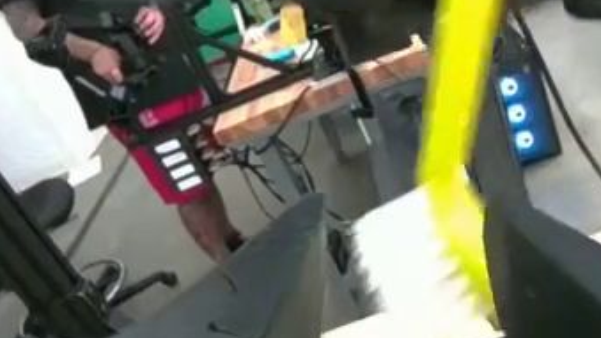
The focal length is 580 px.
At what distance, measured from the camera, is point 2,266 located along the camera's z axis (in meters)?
0.468

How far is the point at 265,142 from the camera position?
5.119ft

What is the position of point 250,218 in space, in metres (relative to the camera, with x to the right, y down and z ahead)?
(-0.202, 0.206, 2.520)

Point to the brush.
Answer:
(481, 76)

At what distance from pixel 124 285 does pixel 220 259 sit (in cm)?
65.0

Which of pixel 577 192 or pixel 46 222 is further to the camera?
pixel 46 222

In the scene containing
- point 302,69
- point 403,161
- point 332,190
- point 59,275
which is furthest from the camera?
point 332,190

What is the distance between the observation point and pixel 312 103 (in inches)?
59.24

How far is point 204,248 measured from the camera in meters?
2.160

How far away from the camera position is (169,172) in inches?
68.11

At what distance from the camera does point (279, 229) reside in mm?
90

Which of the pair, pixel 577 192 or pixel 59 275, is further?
pixel 577 192

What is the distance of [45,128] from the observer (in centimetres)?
358.8

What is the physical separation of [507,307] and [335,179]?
8.191 feet

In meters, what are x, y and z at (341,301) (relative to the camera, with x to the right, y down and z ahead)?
(0.131, 0.407, 1.815)

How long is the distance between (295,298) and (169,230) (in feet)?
9.574

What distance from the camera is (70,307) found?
1.605 feet

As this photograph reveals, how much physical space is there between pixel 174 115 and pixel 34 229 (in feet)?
4.116
